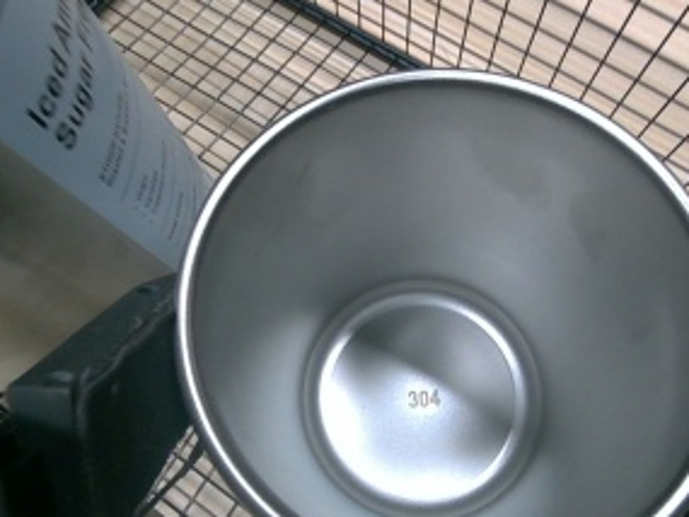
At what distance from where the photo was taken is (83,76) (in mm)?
90

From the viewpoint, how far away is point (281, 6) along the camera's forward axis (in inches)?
9.78

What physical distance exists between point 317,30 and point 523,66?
0.313 feet

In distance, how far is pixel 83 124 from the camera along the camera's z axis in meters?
0.09

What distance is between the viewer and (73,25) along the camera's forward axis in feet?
0.29

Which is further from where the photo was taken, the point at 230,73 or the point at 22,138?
the point at 230,73

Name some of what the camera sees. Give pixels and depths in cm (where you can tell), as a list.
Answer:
- shiny steel cup [455, 283]
- labelled tumbler [6, 175]: 7.8 cm

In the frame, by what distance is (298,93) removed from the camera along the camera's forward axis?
23.2 centimetres

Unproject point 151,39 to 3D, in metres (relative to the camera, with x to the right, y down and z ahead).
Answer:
(-0.086, -0.099, 0.246)

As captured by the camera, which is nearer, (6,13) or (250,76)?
(6,13)

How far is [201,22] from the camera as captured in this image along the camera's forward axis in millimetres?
249

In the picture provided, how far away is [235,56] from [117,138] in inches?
6.16

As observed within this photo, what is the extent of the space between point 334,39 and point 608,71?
125 millimetres

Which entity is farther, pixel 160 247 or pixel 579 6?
pixel 579 6

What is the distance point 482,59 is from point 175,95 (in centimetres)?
13.7

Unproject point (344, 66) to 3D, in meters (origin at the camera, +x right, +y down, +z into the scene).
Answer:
(0.001, -0.086, 0.235)

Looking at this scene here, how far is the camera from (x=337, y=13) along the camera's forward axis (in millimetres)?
240

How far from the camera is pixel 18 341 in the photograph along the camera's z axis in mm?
103
